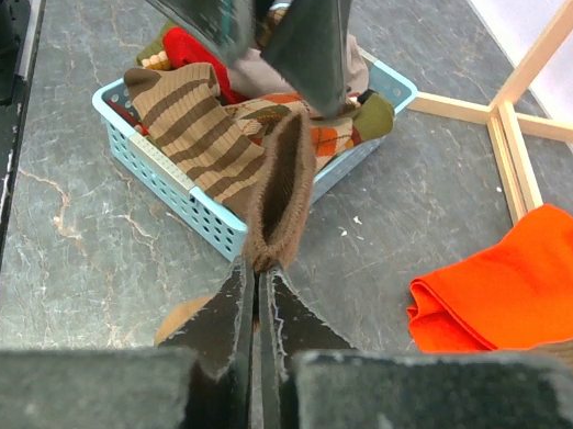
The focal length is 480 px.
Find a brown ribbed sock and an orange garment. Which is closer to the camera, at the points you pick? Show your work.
Brown ribbed sock: pixel (280, 199), depth ≈ 13.7 cm
Orange garment: pixel (548, 285), depth ≈ 44.9 cm
Comparison: 13.7 < 44.9
Answer: brown ribbed sock
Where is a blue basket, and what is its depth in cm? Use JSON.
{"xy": [209, 217], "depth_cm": 42.0}
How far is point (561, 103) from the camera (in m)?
0.698
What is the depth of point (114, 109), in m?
0.442
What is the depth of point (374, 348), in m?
0.433
